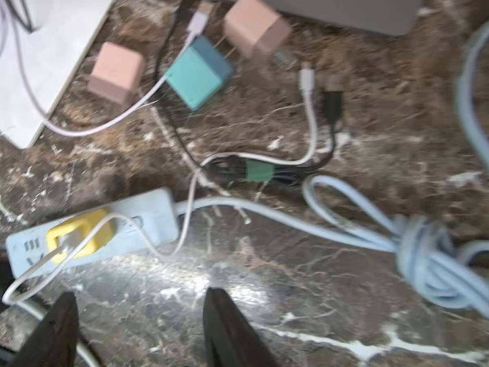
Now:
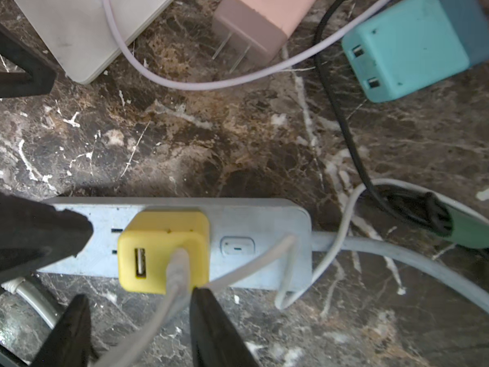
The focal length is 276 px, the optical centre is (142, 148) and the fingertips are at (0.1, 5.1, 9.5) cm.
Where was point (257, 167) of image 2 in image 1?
[144, 169]
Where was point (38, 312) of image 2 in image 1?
[34, 315]
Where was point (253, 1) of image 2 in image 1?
[105, 75]
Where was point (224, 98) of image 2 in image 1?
[115, 132]
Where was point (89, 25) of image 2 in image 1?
[23, 111]
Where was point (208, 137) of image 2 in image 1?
[112, 158]
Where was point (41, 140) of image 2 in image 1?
[11, 192]
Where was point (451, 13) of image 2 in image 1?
[203, 57]
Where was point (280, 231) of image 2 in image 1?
[152, 207]
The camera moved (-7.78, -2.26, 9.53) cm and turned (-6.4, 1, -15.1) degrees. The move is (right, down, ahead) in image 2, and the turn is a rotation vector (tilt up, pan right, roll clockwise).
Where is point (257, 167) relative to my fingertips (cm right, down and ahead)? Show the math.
Match in image 1: (144, 169)
Lens distortion: small
Corrected for the turn = (144, 169) rotated by (6.4, -1, 15.1) degrees = (138, 138)
Shift in x = 138 − 257 = -119 px
Pixels from centre = 138 − 142 = -4 px
Depth = (focal length × move right − pixels from centre × move ahead) / shift = (276 × (-7.78) − (-4) × 9.53) / (-119) = (-2147.28 − (-38.12)) / (-119) = -2109.16 / (-119) = 17.7 cm
Right of the camera = (x − centre x) × depth / focal length = (257 − 142) × 17.7 / 276 = 7.4 cm
Down from the camera = (y − centre y) × depth / focal length = (167 − 148) × 17.7 / 276 = 1.2 cm
Offset = (right, down, depth) − fingertips = (7.4, 1.2, 17.7) − (0.1, 5.1, 9.5) = (7.3, -3.9, 8.2) cm
Between the fingers? no
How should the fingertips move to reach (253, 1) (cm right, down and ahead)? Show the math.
Match in image 1: (105, 75)
Lens distortion: small
Corrected for the turn = (105, 75) rotated by (6.4, -1, 15.1) degrees = (124, 33)
Shift in x = 124 − 253 = -129 px
Pixels from centre = 124 − 142 = -18 px
Depth = (focal length × move right − pixels from centre × move ahead) / shift = (276 × (-7.78) − (-18) × 9.53) / (-129) = (-2147.28 − (-171.54)) / (-129) = -1975.74 / (-129) = 15.3 cm
Right of the camera ≈ 6.2 cm
Down from the camera ≈ -7.6 cm
Offset = (right, down, depth) − fingertips = (6.2, -7.6, 15.3) − (0.1, 5.1, 9.5) = (6.1, -12.7, 5.8) cm
Between the fingers? no
